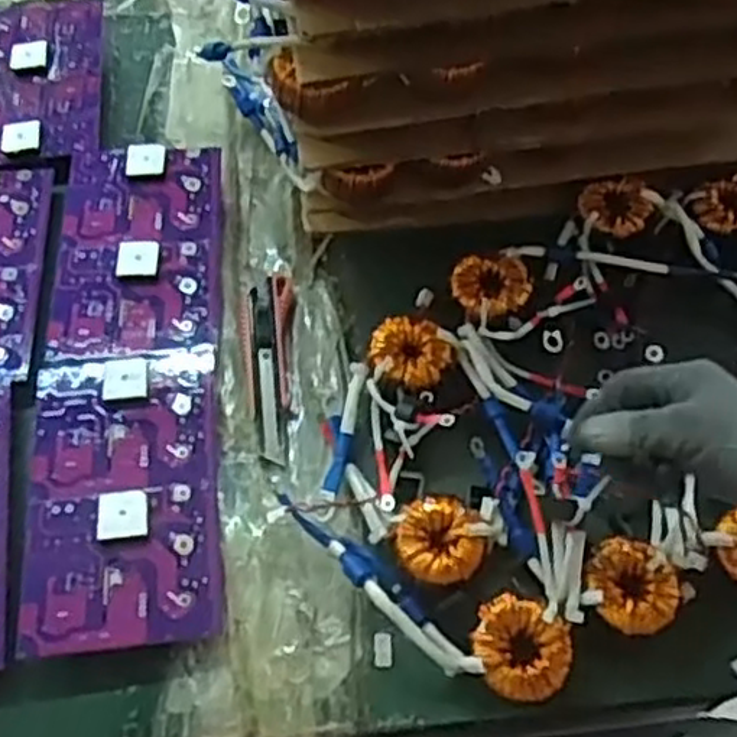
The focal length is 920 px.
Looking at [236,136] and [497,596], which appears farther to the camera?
[236,136]

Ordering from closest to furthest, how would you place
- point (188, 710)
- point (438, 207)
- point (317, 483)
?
point (188, 710), point (317, 483), point (438, 207)

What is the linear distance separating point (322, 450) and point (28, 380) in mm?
219

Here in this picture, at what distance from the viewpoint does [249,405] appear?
672 millimetres

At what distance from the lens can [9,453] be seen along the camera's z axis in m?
0.640

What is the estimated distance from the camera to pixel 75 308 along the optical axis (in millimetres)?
684

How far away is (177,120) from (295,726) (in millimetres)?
501

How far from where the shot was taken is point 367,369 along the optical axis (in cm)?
65.8

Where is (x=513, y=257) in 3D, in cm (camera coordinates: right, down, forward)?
(11.1, -8.5, 69.9)

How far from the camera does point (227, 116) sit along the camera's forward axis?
788mm

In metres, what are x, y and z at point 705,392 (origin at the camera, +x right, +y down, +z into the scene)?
(0.177, 0.012, 0.488)

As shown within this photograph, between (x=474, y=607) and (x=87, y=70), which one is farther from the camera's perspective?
(x=87, y=70)

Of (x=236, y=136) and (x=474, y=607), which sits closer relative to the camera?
(x=474, y=607)

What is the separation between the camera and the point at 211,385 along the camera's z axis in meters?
0.670

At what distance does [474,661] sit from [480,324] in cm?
23.8

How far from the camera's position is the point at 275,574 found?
629 millimetres

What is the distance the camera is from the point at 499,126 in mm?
653

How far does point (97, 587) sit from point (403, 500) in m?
0.206

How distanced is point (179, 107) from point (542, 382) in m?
0.400

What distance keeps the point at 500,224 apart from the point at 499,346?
13.2 centimetres

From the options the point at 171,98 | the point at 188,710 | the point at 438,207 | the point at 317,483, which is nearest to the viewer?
the point at 188,710

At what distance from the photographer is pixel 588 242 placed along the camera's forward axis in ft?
2.351

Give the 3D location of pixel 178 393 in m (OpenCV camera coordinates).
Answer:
(-0.135, 0.017, 0.653)
